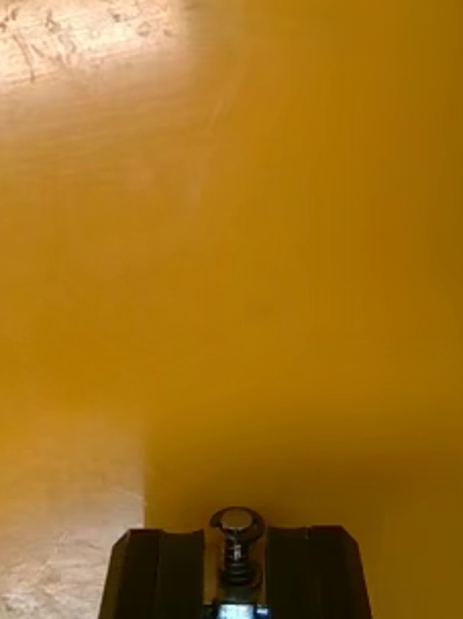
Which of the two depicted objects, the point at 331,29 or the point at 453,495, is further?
the point at 453,495

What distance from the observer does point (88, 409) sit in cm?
10.8

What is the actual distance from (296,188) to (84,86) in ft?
0.093

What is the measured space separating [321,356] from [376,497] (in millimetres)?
21

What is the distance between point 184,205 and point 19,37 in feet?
0.092

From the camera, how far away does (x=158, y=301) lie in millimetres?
102

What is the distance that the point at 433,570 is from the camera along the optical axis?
11.5cm

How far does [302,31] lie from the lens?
8.9cm

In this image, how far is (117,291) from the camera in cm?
10.2

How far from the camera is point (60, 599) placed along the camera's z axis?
4.70 inches

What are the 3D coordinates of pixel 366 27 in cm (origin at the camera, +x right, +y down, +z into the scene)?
(1.6, -3.2, 8.9)

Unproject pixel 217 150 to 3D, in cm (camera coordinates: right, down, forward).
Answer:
(-0.2, -1.9, 9.5)

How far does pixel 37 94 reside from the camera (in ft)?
0.307

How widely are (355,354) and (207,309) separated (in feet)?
0.065

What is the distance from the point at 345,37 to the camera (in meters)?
0.089

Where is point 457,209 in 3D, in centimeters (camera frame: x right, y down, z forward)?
(2.7, -1.2, 9.6)

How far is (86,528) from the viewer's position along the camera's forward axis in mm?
115

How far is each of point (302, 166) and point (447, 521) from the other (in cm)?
5.2
